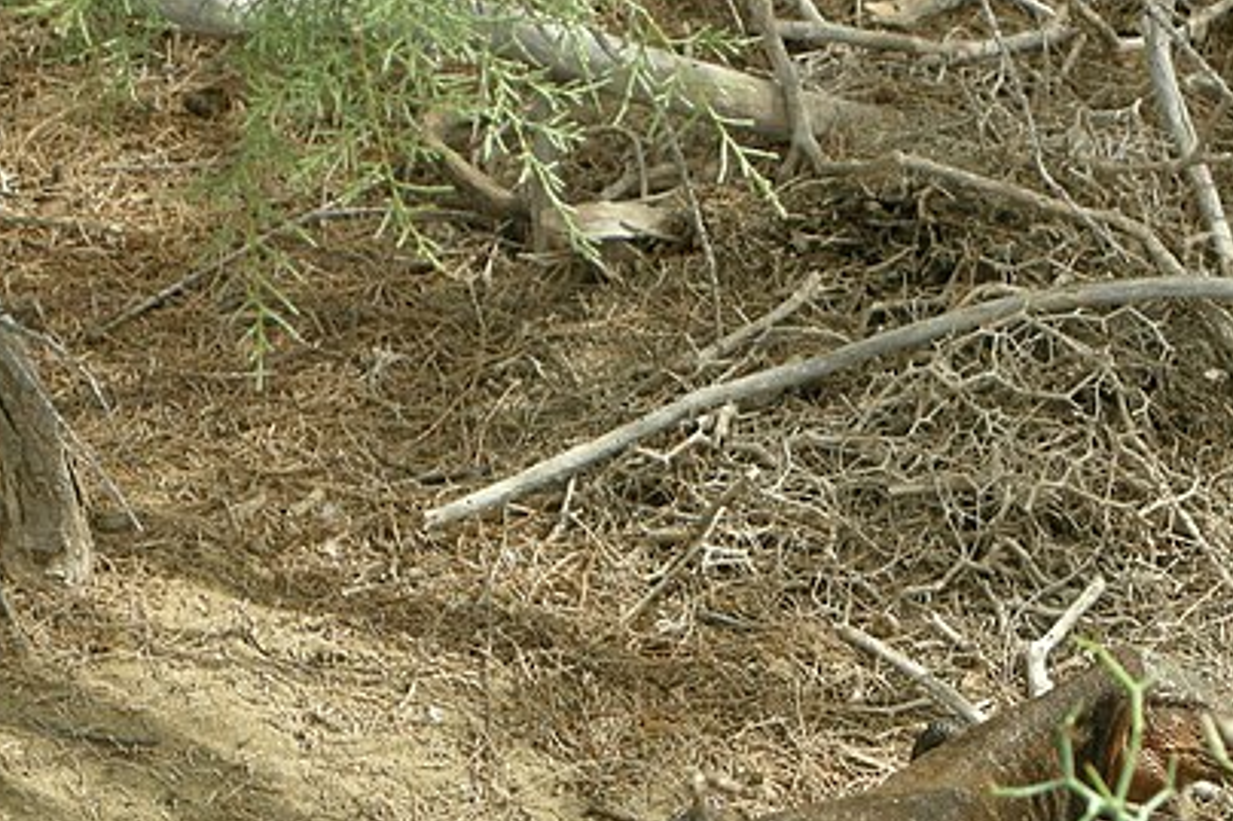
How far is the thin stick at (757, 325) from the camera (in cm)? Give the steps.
Opposite edges: (696, 365), (822, 277)
Physical span ≈ 39.7 cm
Apparent span = sqrt((822 - 696)^2 + (365 - 277)^2) = 154 px
Focal length ≈ 2660 px
Depth = focal length * physical span / apparent span = 2660 * 39.7 / 154 = 685.7 cm
